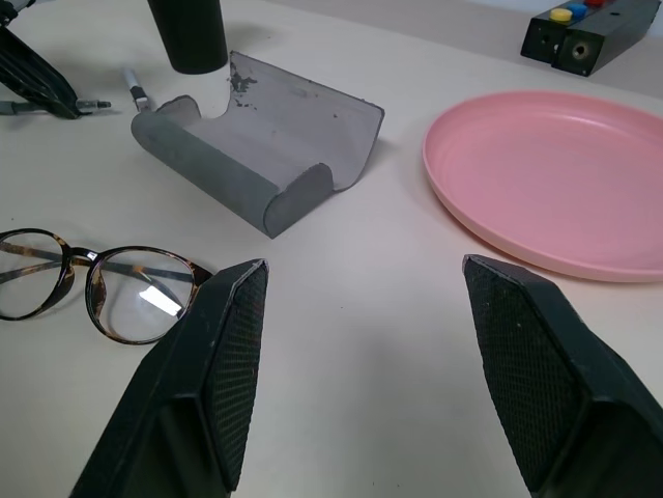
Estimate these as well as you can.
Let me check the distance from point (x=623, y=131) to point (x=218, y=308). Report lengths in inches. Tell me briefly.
I'd say 14.0 inches.
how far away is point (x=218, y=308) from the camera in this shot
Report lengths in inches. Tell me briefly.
2.7 inches or so.
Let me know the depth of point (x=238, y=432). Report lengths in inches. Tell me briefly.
Looks like 2.8 inches.
